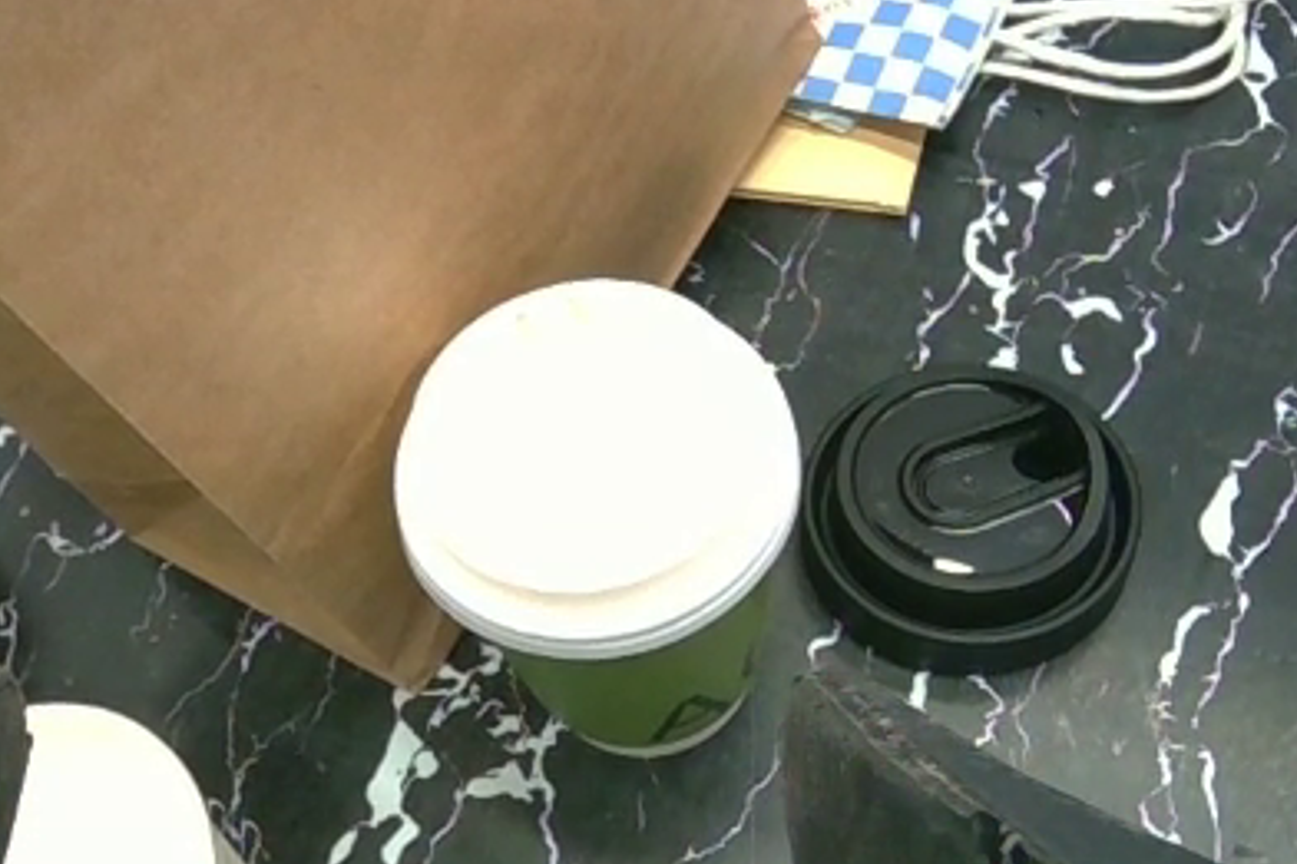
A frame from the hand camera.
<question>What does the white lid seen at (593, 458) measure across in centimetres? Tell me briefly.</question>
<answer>Somewhere near 8.7 cm.</answer>
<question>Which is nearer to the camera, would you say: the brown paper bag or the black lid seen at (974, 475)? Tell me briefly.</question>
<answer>The brown paper bag.</answer>
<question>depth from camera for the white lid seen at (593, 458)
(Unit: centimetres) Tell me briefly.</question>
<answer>The depth is 31.0 cm.</answer>
